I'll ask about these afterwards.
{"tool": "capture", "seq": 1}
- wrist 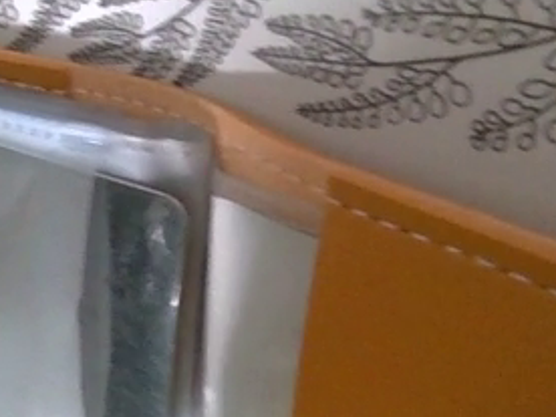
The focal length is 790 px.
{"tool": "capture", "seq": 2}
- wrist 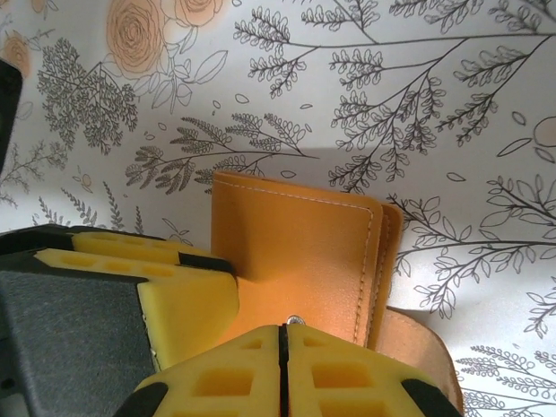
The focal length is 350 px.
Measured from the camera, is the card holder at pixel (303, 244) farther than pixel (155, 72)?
nope

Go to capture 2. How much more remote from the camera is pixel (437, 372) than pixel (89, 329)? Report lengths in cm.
3.2

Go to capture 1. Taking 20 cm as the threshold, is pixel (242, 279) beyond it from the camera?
nope

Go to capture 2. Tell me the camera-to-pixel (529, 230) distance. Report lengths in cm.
10.7

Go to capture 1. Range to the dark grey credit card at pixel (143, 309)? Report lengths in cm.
9.4

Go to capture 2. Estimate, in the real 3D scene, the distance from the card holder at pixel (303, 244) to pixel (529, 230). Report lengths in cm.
7.1

